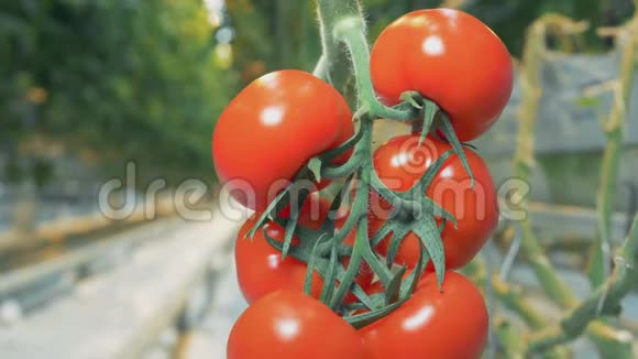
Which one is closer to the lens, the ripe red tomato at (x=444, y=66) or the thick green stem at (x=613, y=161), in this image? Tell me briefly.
Looks like the ripe red tomato.
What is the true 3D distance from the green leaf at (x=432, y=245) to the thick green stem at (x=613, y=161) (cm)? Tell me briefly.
Estimated: 45.5 cm.
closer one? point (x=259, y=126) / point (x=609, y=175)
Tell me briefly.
Looks like point (x=259, y=126).
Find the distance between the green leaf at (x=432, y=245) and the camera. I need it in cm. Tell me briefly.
Approximately 40.3 cm.
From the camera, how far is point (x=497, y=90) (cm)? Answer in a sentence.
Its depth is about 42.4 cm.
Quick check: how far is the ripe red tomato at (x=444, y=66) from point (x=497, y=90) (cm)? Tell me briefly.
~3.0 cm
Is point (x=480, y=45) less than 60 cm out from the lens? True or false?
True
